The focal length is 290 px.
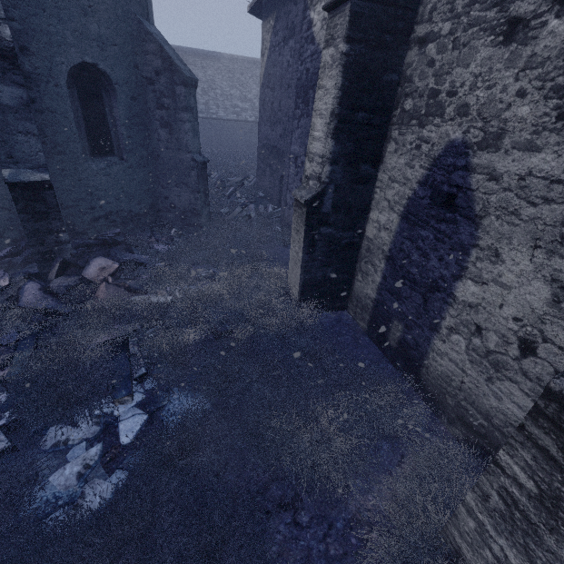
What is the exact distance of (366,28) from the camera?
3676 millimetres

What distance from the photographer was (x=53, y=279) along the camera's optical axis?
534 cm

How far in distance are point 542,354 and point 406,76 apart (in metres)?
3.81

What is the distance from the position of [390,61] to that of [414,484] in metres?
5.09

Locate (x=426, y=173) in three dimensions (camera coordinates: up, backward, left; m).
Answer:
(1.43, -3.82, -1.90)

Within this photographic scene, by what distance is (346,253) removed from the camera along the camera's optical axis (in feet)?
17.7

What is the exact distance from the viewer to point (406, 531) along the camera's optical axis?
2605 millimetres

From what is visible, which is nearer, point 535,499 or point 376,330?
point 535,499

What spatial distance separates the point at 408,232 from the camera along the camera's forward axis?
4222 millimetres

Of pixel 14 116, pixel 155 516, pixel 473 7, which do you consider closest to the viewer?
pixel 155 516

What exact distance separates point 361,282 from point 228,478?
3.76m

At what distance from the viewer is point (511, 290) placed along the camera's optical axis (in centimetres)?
294

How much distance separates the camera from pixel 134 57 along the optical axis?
262 inches

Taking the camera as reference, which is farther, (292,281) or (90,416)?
(292,281)

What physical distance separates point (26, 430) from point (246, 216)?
7.53 meters

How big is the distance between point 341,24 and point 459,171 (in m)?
2.42

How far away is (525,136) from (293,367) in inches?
143

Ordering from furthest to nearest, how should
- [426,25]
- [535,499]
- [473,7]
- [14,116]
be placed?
[14,116] → [426,25] → [473,7] → [535,499]

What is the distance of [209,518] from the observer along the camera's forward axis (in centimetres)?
259

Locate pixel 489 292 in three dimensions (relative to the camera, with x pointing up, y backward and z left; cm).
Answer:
(-12, -316, -225)

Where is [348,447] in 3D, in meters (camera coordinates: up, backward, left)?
(-1.76, -3.11, -0.71)

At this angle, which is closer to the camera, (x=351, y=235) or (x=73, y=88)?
(x=351, y=235)

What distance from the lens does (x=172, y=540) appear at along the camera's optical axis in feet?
8.24
